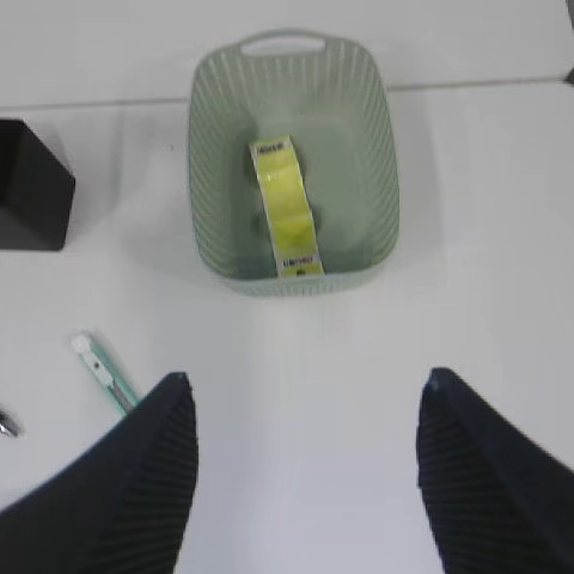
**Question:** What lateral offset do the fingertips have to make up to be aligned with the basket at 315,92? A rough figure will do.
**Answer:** right by 20 millimeters

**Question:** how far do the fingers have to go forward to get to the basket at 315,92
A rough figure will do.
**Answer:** 445 millimeters

